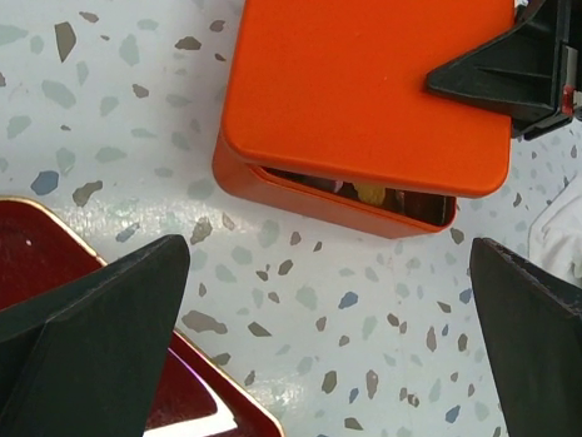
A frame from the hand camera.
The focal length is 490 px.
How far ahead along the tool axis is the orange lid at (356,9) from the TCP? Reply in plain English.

Approximately 21.4 centimeters.

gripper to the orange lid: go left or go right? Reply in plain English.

The answer is right.

